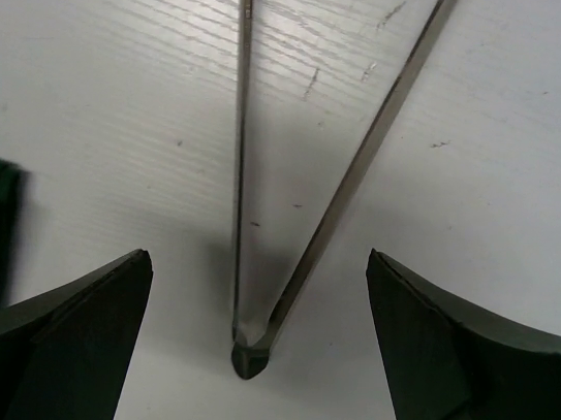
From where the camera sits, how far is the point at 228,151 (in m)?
0.185

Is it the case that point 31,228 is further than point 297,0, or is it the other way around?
point 31,228

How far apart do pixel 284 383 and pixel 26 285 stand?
0.474ft

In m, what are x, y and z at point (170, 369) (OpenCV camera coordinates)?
(-0.059, 0.087, 0.216)

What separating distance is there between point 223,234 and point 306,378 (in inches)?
3.58

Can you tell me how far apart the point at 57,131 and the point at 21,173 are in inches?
1.11

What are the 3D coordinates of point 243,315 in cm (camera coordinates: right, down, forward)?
(-1.9, 5.4, 20.7)

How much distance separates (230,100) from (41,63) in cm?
8.5

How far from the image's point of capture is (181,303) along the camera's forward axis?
0.205 meters

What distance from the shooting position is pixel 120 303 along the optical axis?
12.1 cm

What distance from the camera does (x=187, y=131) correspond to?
0.183m

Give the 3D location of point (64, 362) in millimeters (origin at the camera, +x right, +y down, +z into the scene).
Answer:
(-48, 34, 89)

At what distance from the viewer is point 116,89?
17.9 cm

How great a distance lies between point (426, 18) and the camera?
0.170 m

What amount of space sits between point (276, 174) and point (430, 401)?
4.70 inches

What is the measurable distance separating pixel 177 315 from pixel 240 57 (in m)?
0.130

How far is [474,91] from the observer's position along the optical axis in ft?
0.582

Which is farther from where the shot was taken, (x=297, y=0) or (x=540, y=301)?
(x=540, y=301)

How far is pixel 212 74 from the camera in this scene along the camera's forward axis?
0.177 meters

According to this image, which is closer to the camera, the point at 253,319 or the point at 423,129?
the point at 423,129

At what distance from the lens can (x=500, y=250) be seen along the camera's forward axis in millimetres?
196
